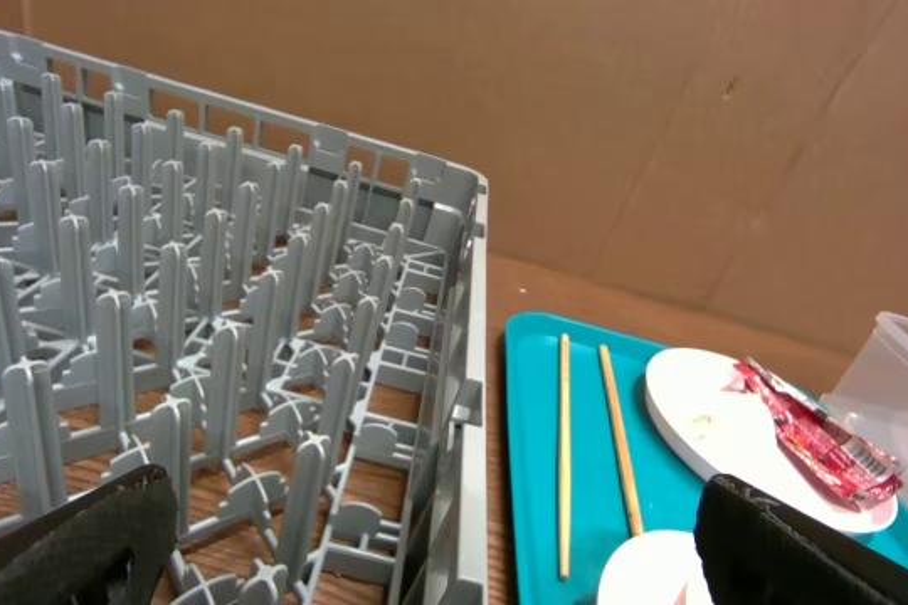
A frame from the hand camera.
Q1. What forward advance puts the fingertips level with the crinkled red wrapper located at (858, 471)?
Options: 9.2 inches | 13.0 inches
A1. 9.2 inches

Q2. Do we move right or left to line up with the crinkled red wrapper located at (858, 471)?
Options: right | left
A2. right

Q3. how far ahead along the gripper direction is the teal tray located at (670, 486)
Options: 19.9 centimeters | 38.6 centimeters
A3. 19.9 centimeters

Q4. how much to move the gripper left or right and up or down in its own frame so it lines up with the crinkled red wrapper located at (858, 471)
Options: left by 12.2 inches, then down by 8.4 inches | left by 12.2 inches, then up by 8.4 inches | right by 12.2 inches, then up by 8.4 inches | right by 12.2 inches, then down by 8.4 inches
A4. right by 12.2 inches, then down by 8.4 inches

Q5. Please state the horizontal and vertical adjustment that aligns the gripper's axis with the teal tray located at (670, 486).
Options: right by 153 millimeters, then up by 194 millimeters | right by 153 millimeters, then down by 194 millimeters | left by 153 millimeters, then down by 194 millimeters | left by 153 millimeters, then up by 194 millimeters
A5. right by 153 millimeters, then down by 194 millimeters

